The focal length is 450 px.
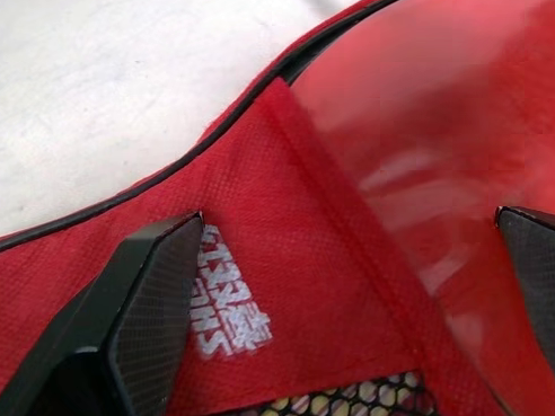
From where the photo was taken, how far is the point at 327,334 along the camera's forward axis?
0.091 meters

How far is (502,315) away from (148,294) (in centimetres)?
7.2

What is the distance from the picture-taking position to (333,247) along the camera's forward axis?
99 millimetres

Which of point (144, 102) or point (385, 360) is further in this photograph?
point (144, 102)

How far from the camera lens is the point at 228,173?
109 millimetres

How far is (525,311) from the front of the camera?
0.304 feet

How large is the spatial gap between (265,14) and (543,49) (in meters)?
0.101

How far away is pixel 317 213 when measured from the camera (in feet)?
0.341

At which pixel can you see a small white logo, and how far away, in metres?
[229,307], 0.095 metres

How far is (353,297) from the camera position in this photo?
3.68 inches

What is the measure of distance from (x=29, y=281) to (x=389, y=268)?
7.6 cm

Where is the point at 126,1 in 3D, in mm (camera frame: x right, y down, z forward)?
(-60, -83, 175)

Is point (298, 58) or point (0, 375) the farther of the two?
point (298, 58)

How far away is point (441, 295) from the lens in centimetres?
9.6

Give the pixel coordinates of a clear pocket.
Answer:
(489, 121)

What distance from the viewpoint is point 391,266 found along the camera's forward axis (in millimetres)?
94

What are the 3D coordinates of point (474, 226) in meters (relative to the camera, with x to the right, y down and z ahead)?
(0.047, 0.004, 0.103)

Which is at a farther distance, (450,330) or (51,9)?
(51,9)

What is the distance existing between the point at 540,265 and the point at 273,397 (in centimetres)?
5.8
